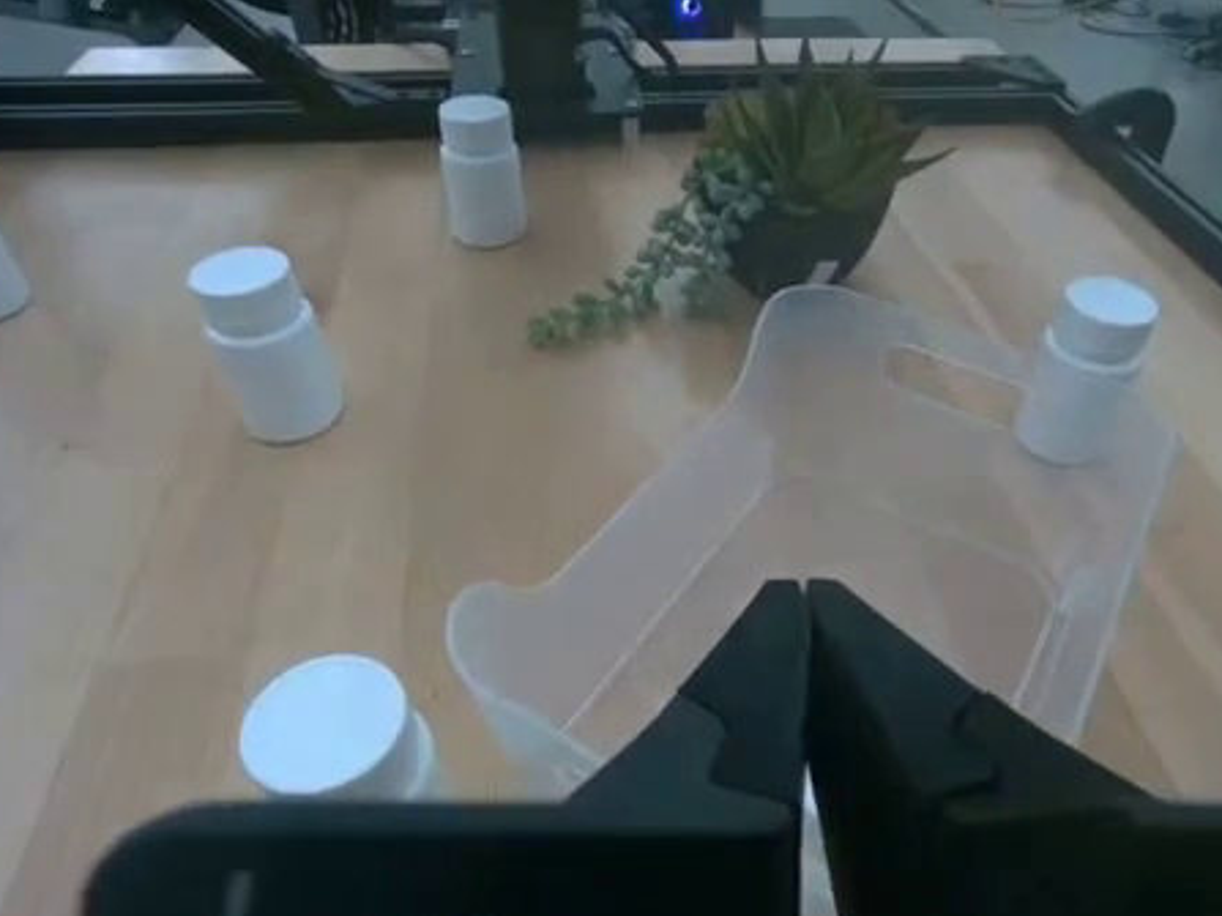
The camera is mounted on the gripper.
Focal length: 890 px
Is the breadth of the bottle near x=1097, y=334 smaller than 2cm?
1. Yes 2. No

2. No

What is the real-world size of the bottle near x=1097, y=334 at its longest?
1. 7.9cm 2. 3.0cm 3. 4.8cm 4. 1.8cm

1. 7.9cm

Not the length, the width: how wide is the cap near x=241, y=280?
1. 3.4cm 2. 20.4cm 3. 6.1cm 4. 11.2cm

1. 3.4cm

Length of the straight line joining the pot near x=788, y=244 and the bottle near x=1097, y=334?
1. 40.9cm 2. 9.0cm 3. 24.7cm 4. 15.0cm

4. 15.0cm

Depth of the bottle near x=1097, y=334 from the viewer?
1. 34.2cm 2. 23.7cm

1. 34.2cm

